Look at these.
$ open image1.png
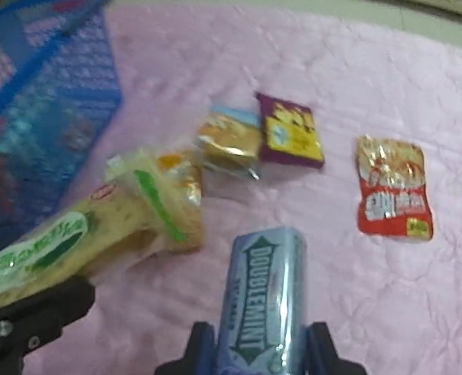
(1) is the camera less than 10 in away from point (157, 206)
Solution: Yes.
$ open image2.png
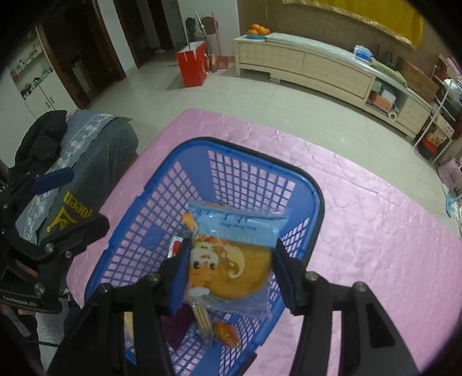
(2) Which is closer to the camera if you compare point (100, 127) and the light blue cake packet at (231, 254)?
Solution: The light blue cake packet at (231, 254).
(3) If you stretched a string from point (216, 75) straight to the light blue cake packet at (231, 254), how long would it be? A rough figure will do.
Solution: Approx. 68 in.
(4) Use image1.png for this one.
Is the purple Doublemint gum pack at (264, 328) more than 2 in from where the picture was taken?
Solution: Yes.
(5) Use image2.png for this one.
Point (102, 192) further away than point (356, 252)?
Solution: Yes.
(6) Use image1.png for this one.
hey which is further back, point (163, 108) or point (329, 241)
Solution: Point (163, 108).
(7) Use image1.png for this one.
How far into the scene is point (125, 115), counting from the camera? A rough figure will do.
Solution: Approx. 14 in.
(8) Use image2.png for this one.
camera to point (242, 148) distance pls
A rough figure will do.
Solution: Approx. 7 in.
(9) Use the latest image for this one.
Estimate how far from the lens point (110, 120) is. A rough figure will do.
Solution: Approx. 20 in.
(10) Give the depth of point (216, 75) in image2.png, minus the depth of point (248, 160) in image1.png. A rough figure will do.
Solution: 43 in.
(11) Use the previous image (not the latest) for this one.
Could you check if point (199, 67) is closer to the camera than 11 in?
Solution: No.
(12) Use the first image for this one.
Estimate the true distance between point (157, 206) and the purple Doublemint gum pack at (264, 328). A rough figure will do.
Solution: Approx. 3 in.
